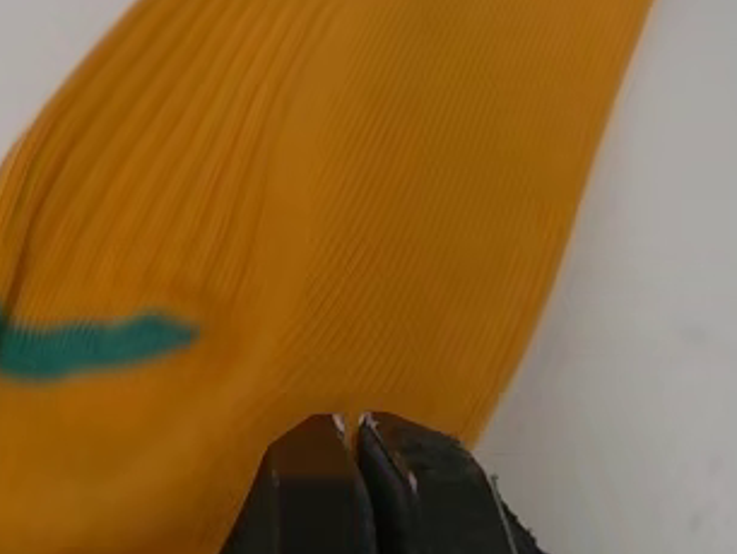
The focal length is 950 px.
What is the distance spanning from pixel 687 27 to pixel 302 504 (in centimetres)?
11.8

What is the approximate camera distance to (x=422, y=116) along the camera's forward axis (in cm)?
13.5

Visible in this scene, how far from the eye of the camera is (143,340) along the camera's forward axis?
114 mm

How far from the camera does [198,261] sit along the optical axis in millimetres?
121

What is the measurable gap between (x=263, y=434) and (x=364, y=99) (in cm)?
5.4

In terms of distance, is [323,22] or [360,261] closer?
[360,261]

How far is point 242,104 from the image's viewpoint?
0.139m

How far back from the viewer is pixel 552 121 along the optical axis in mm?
142

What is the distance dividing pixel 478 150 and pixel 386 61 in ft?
0.064

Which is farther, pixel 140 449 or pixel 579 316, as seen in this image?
pixel 579 316

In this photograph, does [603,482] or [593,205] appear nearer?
[603,482]

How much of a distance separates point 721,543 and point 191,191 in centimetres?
7.8

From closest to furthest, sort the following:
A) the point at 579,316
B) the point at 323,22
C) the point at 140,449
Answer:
the point at 140,449 → the point at 579,316 → the point at 323,22

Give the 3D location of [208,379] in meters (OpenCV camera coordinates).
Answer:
(-0.019, 0.012, 0.110)

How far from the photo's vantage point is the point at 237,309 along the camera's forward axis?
0.382 ft

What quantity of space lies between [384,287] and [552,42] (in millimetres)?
57

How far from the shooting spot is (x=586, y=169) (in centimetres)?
13.9

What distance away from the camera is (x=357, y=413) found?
106mm

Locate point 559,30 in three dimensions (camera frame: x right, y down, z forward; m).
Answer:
(0.029, -0.037, 0.153)

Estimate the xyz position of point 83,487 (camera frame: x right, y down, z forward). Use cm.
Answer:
(-3.1, 2.3, 10.0)

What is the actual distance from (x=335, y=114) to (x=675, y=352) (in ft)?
0.178

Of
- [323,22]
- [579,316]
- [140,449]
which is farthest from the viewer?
[323,22]

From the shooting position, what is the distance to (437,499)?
75 millimetres
